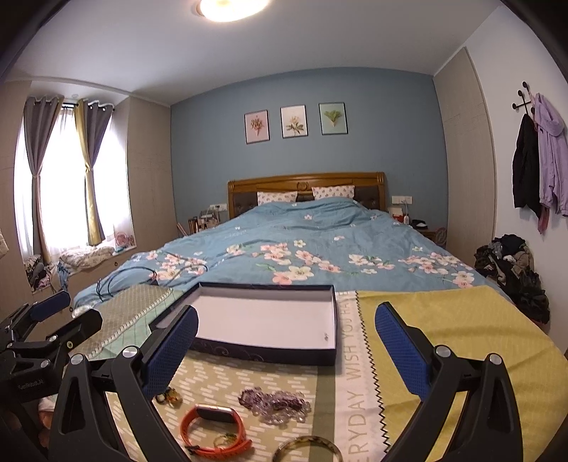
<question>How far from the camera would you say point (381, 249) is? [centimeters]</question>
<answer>The depth is 101 cm.</answer>
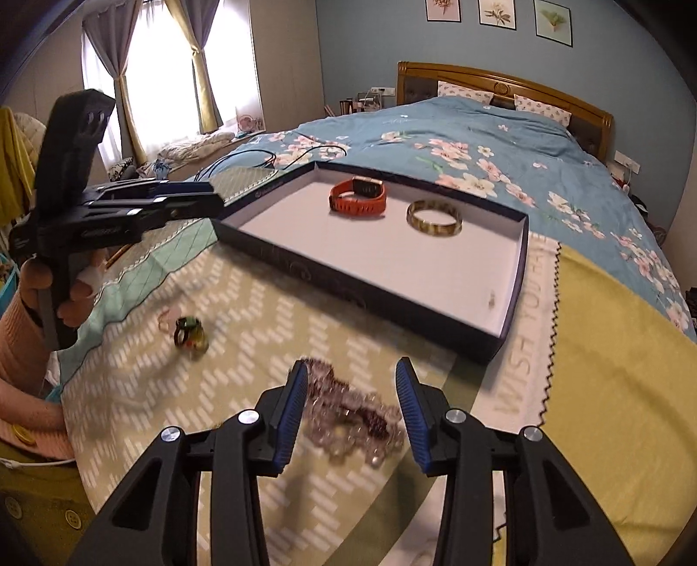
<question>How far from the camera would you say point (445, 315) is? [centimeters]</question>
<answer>The depth is 15 cm.</answer>
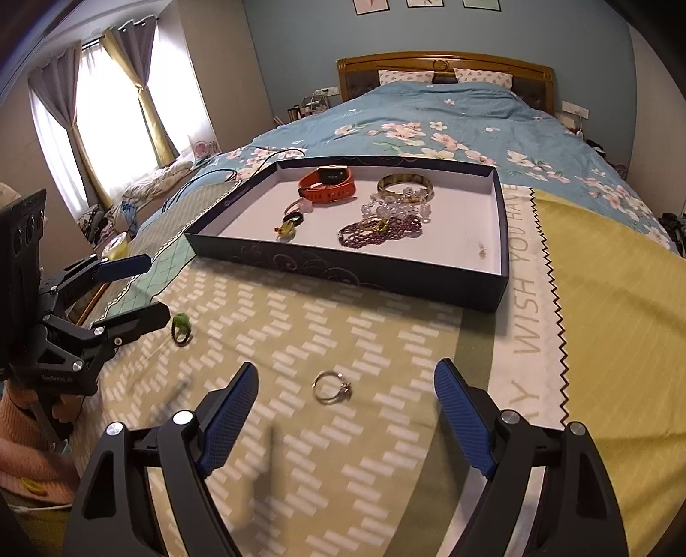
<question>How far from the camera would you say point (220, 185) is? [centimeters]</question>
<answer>The depth is 42 cm.</answer>
